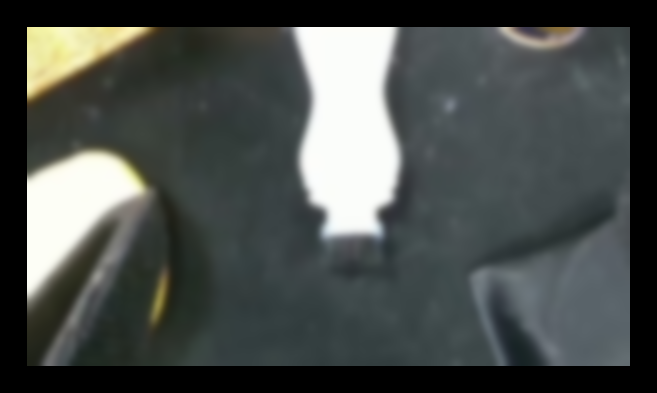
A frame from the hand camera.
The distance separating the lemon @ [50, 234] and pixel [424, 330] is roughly 6.3 inches.
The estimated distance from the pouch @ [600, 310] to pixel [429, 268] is 3.0 inches.
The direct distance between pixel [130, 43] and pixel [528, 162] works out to 8.0 inches.
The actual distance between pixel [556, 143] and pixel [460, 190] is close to 2.3 inches.
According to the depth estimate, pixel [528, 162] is 11.9 inches from the camera.
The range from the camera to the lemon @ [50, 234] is 8.8 inches.
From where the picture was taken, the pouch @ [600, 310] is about 9.9 inches away.
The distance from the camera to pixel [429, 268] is 11.1 inches.
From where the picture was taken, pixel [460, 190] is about 11.6 inches away.
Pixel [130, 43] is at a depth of 11.8 inches.
